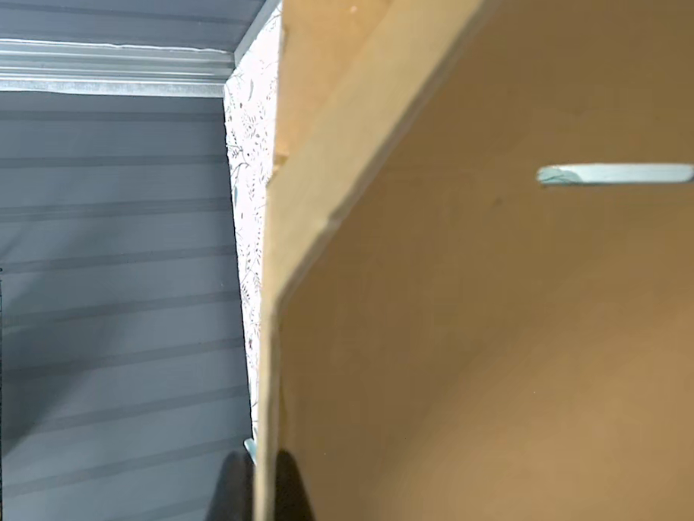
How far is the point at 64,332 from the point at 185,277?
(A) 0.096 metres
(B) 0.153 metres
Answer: B
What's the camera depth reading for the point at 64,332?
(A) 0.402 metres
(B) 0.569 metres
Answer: B
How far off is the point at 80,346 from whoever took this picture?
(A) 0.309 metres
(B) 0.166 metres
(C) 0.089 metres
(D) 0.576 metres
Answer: D
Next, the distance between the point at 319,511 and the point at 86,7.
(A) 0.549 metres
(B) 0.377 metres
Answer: A
